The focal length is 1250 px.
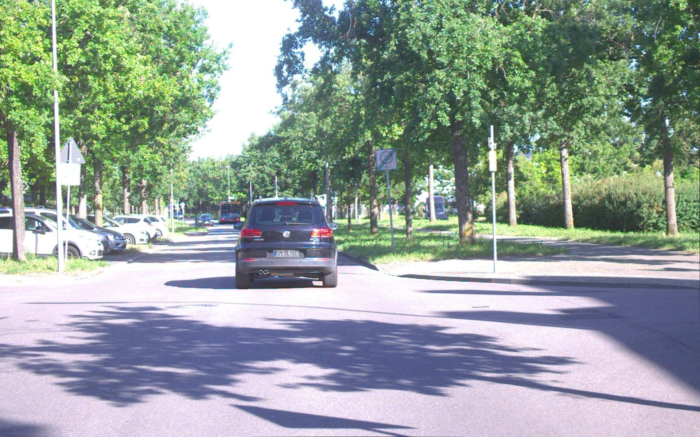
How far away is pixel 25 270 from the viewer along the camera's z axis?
31.3 meters

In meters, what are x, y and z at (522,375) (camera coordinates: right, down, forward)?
(1.46, 1.34, 10.42)

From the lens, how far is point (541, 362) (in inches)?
439

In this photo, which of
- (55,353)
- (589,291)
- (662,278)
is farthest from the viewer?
(662,278)

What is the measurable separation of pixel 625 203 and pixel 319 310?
38280 mm

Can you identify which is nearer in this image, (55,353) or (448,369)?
(448,369)

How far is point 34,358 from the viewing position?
12419 millimetres

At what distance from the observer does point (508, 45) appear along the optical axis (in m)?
30.4

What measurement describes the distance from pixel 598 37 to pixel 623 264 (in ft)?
32.5

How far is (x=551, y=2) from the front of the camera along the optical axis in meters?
33.1

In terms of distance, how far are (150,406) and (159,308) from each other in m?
8.90

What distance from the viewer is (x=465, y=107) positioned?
105ft

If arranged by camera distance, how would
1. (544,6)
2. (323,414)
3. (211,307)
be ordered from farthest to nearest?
(544,6)
(211,307)
(323,414)

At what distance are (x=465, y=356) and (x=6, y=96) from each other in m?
23.7

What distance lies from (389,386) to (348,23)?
2649 centimetres

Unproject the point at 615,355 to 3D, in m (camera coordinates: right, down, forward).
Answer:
(2.48, 1.30, 11.56)

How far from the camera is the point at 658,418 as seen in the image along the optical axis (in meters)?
8.45

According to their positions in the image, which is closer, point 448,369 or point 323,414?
point 323,414

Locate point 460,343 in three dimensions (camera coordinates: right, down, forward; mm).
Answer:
(1143, 1304, 12626)

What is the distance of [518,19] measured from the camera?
3533cm

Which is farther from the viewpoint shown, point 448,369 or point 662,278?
point 662,278

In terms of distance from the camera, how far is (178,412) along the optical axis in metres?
8.82

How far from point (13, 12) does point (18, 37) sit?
62 centimetres
